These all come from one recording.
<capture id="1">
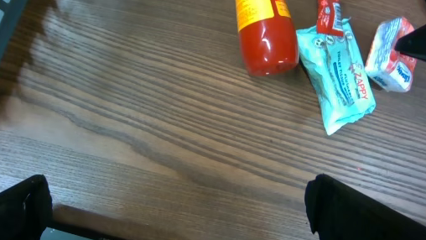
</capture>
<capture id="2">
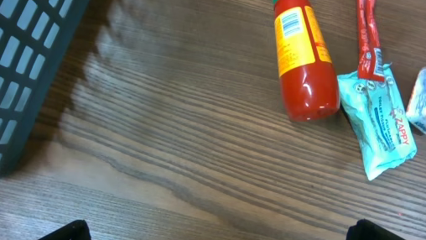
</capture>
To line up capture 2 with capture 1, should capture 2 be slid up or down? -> up
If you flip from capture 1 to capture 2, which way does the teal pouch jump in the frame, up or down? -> down
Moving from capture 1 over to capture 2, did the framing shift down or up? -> up
